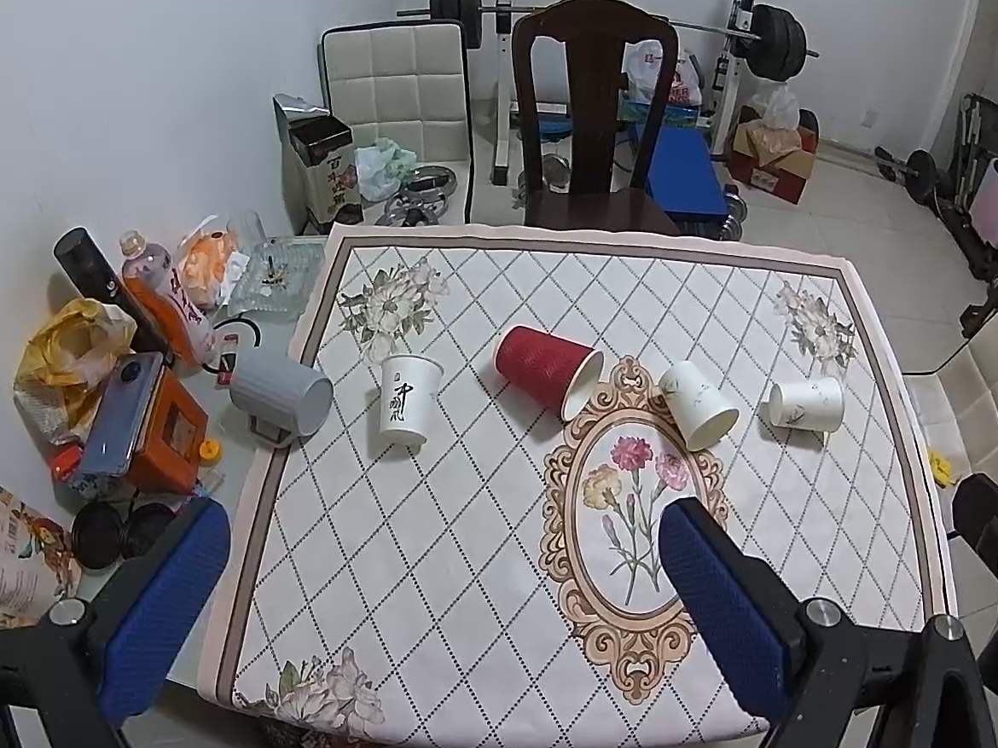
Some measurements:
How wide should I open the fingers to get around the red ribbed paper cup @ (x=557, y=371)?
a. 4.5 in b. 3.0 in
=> b. 3.0 in
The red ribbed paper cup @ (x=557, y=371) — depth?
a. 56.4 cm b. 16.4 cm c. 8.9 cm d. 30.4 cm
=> a. 56.4 cm
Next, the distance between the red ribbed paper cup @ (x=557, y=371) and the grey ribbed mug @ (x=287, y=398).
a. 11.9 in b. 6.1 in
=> a. 11.9 in
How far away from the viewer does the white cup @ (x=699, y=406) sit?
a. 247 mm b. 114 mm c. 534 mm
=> c. 534 mm
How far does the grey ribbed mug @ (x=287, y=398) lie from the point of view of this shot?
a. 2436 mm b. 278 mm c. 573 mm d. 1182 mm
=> c. 573 mm
